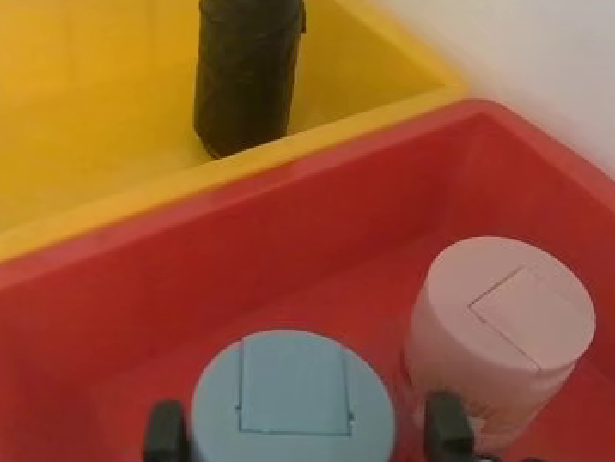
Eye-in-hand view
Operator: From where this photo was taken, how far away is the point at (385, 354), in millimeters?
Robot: 266
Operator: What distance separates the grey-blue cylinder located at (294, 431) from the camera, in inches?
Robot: 6.3
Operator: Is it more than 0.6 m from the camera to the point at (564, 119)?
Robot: no
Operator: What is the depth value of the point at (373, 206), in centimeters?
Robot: 27.6
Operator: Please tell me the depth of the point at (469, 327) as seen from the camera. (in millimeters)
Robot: 186
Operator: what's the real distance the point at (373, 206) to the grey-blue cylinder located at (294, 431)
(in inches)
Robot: 5.2
